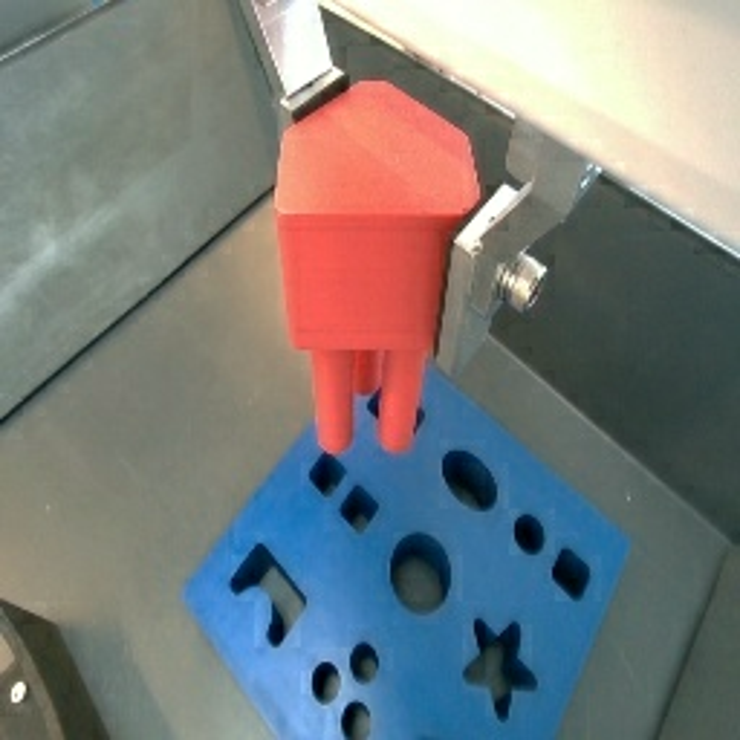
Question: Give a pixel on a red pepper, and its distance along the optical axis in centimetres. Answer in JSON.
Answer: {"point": null, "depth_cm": null}

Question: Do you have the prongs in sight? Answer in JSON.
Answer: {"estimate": true}

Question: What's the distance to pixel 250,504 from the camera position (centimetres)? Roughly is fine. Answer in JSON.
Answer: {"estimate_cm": 34}

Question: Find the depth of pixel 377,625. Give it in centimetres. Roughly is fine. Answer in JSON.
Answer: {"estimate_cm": 30}

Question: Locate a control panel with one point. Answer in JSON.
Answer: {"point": null}

